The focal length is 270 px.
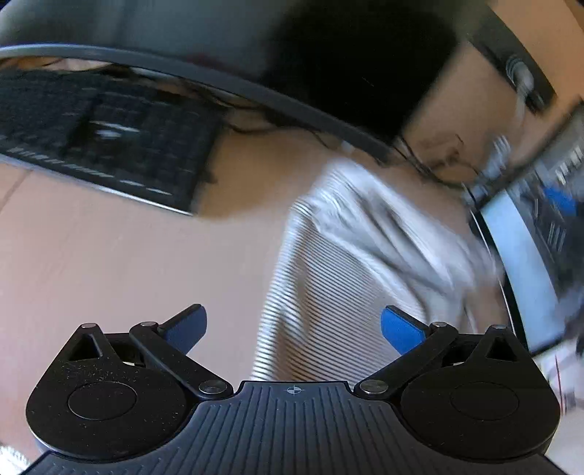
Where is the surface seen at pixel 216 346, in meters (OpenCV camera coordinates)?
(-0.059, 0.081, 0.197)

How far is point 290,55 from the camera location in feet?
0.73

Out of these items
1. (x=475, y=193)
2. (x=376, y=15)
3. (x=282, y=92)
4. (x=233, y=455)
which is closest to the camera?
(x=233, y=455)

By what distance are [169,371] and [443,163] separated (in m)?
0.59

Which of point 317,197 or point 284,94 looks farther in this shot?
point 317,197

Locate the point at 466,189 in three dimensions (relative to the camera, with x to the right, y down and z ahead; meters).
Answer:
(0.407, -0.124, 0.533)

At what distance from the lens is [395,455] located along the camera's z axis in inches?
1.46

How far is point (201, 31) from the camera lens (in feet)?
0.68

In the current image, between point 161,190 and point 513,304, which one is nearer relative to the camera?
point 161,190

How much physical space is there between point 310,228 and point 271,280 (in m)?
0.07

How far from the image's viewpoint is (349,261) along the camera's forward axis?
290mm

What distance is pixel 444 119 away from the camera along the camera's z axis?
42.7 cm

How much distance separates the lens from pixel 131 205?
0.751ft

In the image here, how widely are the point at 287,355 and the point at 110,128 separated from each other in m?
0.29

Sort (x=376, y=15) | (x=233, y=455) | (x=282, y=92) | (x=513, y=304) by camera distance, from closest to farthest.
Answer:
(x=233, y=455), (x=376, y=15), (x=282, y=92), (x=513, y=304)

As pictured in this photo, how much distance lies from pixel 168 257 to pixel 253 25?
0.777ft

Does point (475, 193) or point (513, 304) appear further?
point (475, 193)

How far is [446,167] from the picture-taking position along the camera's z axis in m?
0.50

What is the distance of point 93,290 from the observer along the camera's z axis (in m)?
0.17

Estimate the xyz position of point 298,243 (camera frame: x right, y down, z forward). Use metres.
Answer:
(0.006, 0.001, 0.275)

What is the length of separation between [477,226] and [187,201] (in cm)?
55.9

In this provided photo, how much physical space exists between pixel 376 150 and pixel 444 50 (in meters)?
0.14

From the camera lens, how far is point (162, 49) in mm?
221
